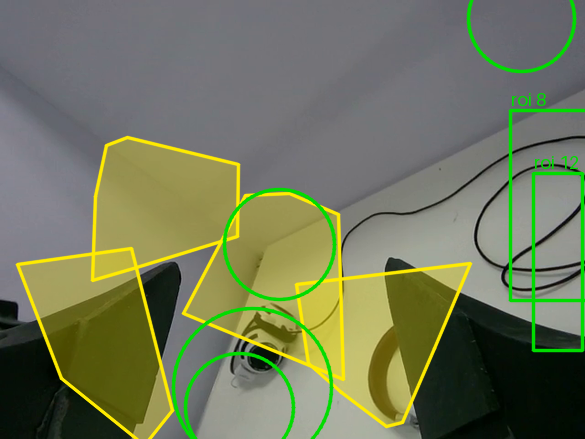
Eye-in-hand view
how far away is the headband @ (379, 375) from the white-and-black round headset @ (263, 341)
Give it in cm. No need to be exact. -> roughly 26 centimeters
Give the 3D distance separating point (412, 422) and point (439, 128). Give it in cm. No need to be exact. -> roughly 55 centimeters
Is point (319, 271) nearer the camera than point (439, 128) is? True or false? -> false
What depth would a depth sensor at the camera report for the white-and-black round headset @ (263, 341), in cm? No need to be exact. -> roughly 73 centimeters
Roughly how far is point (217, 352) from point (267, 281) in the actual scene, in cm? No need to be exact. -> roughly 25 centimeters
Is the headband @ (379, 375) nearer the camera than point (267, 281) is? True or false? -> true
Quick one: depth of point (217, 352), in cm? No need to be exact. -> roughly 102 centimeters
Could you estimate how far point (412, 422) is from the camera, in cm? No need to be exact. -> roughly 46 centimeters
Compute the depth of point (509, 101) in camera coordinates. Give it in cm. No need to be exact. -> roughly 67 centimeters
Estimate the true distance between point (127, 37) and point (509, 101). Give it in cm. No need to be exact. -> roughly 79 centimeters
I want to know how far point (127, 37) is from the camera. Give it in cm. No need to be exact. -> roughly 77 centimeters
